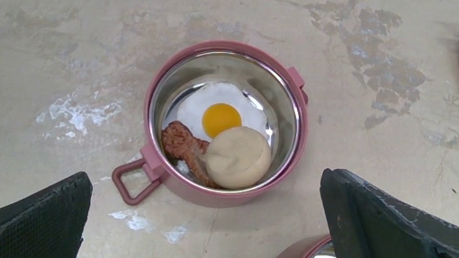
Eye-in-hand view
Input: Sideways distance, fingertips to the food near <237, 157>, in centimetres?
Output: Right: 1.1 cm
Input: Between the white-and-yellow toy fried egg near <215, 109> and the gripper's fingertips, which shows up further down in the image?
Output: The gripper's fingertips
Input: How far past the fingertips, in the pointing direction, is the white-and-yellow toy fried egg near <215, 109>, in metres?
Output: 0.183 m
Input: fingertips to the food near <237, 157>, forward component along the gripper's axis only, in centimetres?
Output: 10.8 cm
